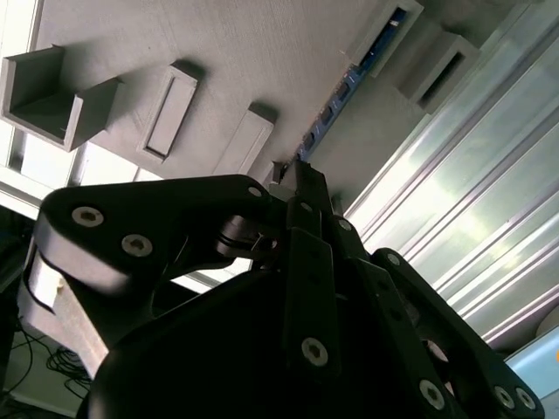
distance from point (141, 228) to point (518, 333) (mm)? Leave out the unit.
337
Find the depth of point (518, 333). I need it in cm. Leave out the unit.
29.4
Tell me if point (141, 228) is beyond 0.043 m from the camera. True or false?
true
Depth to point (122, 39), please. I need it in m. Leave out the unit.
0.185
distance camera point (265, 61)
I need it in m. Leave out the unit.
0.188
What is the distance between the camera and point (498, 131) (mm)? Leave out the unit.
207
